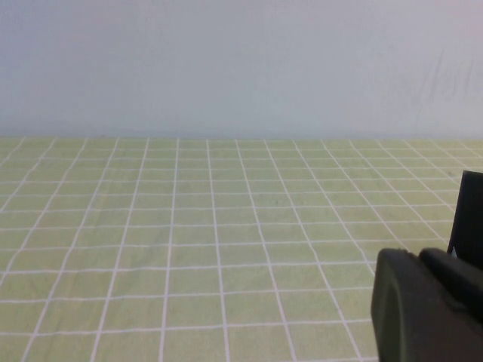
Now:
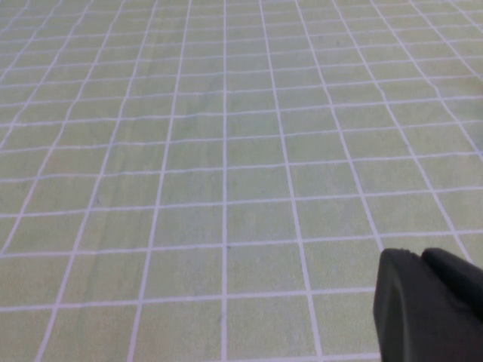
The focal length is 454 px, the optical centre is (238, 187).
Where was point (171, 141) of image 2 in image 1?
[112, 297]
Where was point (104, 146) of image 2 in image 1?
[42, 301]
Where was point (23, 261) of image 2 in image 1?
out of view
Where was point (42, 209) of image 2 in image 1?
out of view
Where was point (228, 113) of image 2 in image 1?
[171, 268]
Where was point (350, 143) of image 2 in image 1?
[285, 304]
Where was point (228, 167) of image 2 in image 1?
[166, 327]
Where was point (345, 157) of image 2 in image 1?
[280, 320]
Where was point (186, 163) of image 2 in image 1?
[125, 322]
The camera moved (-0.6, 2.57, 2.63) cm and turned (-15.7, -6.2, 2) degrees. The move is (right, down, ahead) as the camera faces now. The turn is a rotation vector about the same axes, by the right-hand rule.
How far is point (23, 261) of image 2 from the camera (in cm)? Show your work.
In image 1: out of view, so can't triangulate
Depth ~ 30.2 cm
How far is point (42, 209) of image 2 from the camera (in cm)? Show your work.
In image 1: out of view, so can't triangulate
Depth ~ 34.0 cm
